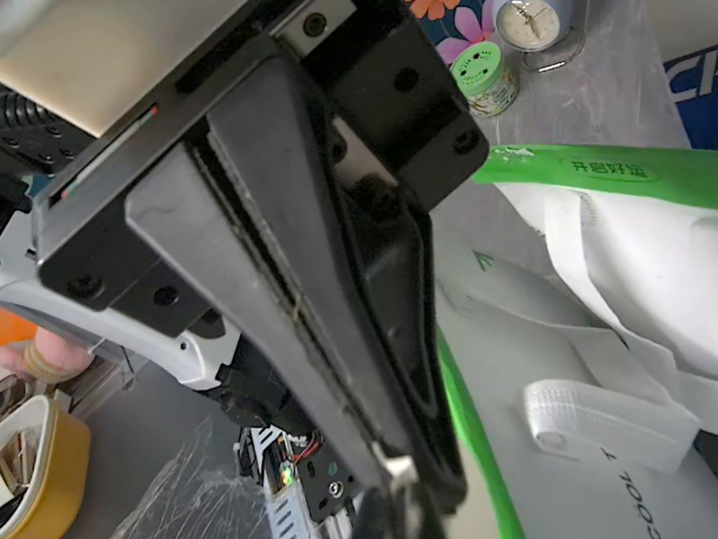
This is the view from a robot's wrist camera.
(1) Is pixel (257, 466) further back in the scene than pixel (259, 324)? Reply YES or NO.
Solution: YES
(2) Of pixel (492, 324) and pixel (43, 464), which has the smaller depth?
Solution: Pixel (492, 324)
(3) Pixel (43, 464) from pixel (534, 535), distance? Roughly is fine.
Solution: 733mm
